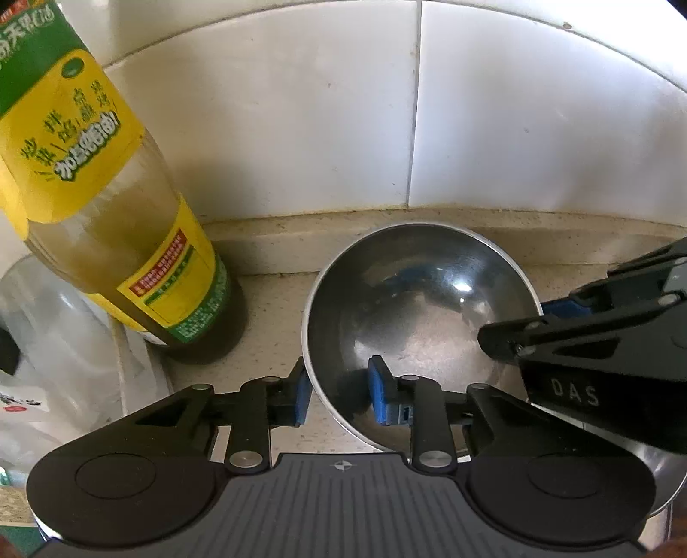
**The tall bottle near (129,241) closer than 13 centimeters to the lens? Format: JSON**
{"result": true}

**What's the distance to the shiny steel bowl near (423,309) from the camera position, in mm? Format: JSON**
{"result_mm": 165}

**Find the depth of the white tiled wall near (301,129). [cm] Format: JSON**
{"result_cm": 13.9}

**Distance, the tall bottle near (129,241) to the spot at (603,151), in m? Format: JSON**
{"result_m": 0.244}

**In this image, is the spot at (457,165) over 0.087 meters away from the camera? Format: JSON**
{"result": true}

